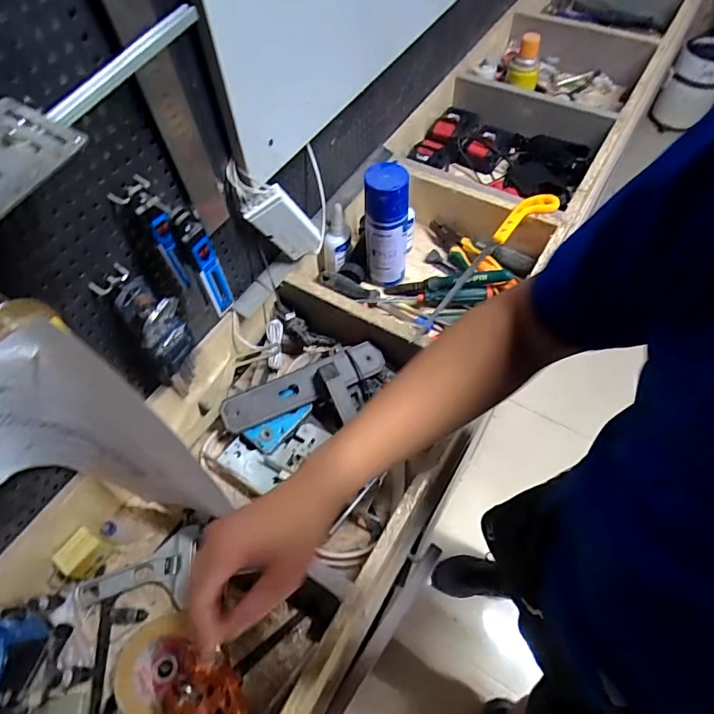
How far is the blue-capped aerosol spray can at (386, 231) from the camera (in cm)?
72.6
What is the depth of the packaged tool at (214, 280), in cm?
47.2
